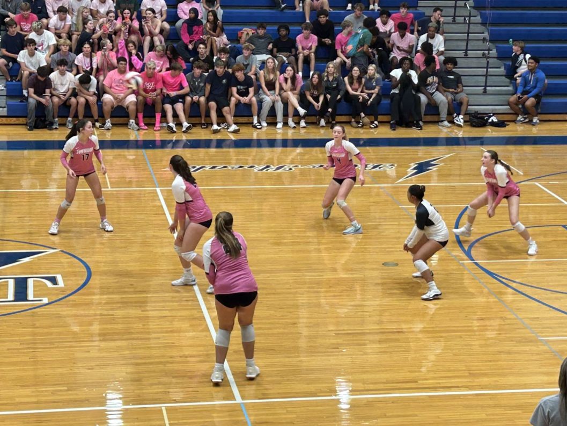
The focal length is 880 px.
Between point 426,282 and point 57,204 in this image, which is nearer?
point 426,282

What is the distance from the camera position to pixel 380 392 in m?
8.82

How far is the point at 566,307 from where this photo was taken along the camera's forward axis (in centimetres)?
1111

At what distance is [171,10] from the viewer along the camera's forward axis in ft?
75.9

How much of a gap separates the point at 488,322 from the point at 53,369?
16.6ft

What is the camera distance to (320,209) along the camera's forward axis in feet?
49.6

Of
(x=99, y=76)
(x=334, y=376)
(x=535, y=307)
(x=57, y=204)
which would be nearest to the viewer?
(x=334, y=376)

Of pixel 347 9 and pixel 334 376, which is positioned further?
pixel 347 9

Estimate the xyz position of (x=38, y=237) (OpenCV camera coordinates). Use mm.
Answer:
(-3665, 362, 13267)

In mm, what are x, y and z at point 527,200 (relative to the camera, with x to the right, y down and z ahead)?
(4356, -220, 15762)

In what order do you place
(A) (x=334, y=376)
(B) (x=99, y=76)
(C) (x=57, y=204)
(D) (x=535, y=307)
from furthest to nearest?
1. (B) (x=99, y=76)
2. (C) (x=57, y=204)
3. (D) (x=535, y=307)
4. (A) (x=334, y=376)

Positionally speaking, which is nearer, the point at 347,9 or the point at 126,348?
the point at 126,348

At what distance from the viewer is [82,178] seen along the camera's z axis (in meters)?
16.8

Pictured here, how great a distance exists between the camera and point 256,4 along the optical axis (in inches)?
955

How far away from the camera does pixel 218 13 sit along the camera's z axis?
23.2m

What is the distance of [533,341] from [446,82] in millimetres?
13232

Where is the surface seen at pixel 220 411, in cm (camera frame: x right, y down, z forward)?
(-59, 187, 836)

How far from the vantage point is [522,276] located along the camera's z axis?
12.1 meters

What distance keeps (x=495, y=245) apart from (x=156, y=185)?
623 centimetres

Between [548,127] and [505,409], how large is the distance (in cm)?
1504

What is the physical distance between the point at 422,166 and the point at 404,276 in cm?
615

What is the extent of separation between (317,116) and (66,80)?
600 centimetres

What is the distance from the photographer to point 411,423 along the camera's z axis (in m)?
8.21
